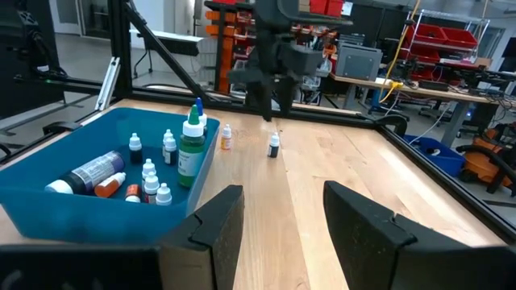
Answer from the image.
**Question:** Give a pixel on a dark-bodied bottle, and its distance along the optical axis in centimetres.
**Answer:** (274, 145), 49 cm

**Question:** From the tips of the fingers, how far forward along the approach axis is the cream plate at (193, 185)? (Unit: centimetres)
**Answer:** Not found

